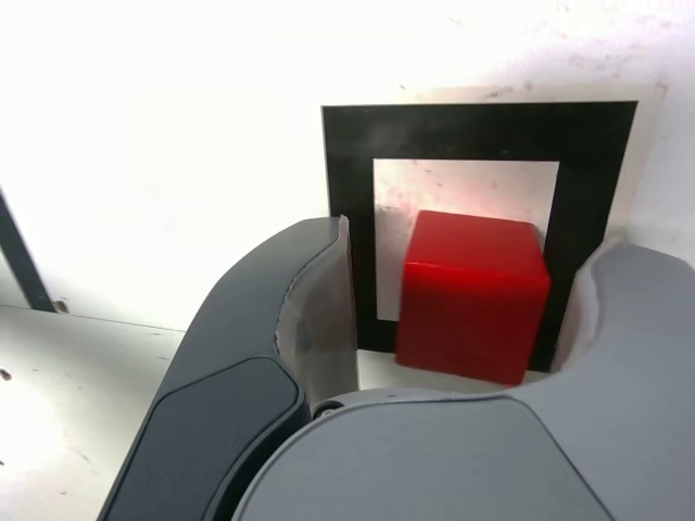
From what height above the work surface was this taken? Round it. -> It's 15 cm up.
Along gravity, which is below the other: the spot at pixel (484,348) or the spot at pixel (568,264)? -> It's the spot at pixel (568,264).
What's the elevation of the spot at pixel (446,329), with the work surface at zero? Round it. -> Its height is 4 cm.
